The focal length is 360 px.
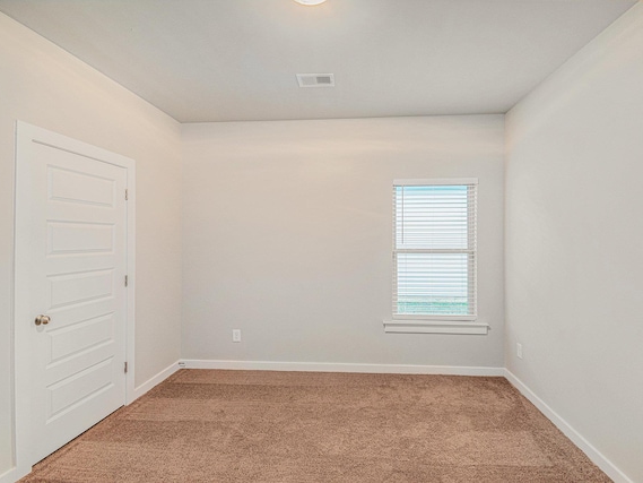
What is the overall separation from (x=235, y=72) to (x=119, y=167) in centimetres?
125

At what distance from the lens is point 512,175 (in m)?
3.47

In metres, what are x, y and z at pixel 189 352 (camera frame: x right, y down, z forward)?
(-1.45, 1.22, 4.06)

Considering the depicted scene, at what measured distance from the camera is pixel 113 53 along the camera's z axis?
254 centimetres

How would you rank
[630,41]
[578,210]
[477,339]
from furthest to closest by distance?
[477,339] → [578,210] → [630,41]

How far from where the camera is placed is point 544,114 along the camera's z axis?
9.37 feet

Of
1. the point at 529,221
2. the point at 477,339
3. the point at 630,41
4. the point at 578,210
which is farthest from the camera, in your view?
the point at 477,339

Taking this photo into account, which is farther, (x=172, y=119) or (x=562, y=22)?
(x=172, y=119)

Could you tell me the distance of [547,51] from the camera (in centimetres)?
241

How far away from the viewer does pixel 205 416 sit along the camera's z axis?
2922mm

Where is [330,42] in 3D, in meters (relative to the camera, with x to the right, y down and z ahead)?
(0.06, -1.28, 2.33)

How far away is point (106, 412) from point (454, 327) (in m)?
3.21

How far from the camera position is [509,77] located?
111 inches

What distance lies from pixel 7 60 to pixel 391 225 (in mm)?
3150

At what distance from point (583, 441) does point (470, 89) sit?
2751 millimetres

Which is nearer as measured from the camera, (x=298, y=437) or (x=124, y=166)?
(x=298, y=437)

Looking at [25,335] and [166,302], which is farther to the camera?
[166,302]

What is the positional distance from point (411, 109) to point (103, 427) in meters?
3.77

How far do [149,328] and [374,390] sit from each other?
7.20ft

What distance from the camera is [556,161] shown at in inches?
105

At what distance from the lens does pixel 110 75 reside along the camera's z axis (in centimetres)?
288

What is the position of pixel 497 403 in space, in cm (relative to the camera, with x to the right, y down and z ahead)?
(151, 138, 305)

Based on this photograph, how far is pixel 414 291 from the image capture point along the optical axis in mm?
3799
